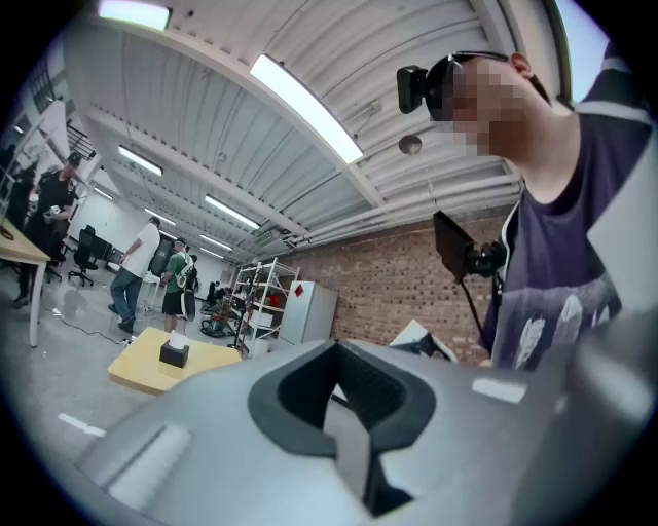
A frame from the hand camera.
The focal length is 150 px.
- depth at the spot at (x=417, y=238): 1.831 meters.
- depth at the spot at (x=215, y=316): 2.971 meters.
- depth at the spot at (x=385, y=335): 1.657 meters.
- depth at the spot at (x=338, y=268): 2.614 meters.
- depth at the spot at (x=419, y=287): 1.603 meters.
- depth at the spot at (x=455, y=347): 1.116 meters.
